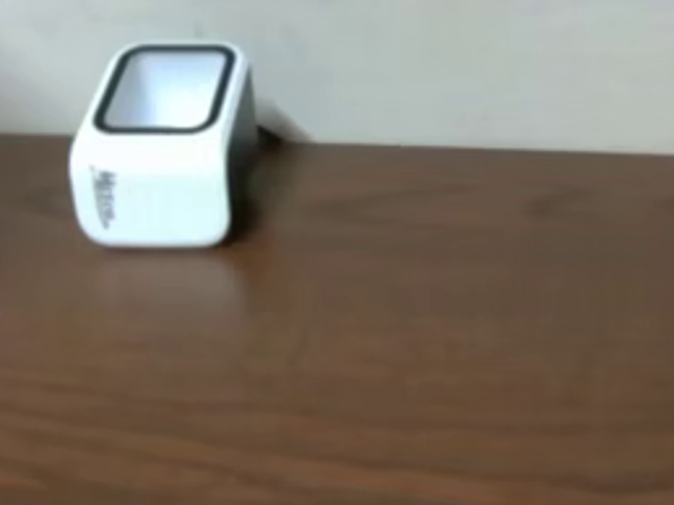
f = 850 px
**Question:** How far into the scene is point 368,66, counting from the camera in centimeters? Leave out the unit.
**Answer:** 59.4

**Question:** How far into the scene is point 594,339, counting from the camera in centimeters? Leave out the unit.
**Answer:** 39.5

**Question:** How far into the scene is point 584,313, counting from the camera in centimeters? Leave out the unit.
**Answer:** 41.5

**Question:** How far into the scene is point 118,178, counting from the camera in centimeters? Leave out the unit.
**Answer:** 48.3

**Question:** How far into the scene is point 592,277, counting from the camera in centimeters? Leave out the unit.
**Answer:** 44.4

**Question:** How far into the scene is point 584,417, counting from the camera in centimeters? Leave out the unit.
**Answer:** 34.8

**Question:** What distance separates point 3,378 from the camera in centimeters? Leave out the unit.
**Answer:** 41.2

**Question:** If you measured straight from point 584,417 to point 584,313 with a ruler, what would you get in centimeters? Leave out the unit.
**Answer:** 8.1

